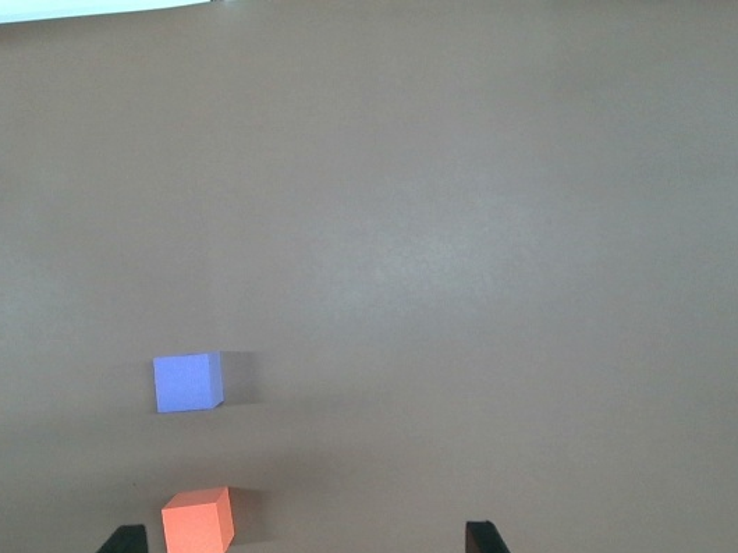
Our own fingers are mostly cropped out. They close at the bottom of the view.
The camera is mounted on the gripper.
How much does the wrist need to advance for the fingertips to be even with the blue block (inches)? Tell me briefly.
Still 16.4 inches.
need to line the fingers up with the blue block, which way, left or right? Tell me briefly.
Left, no doubt.
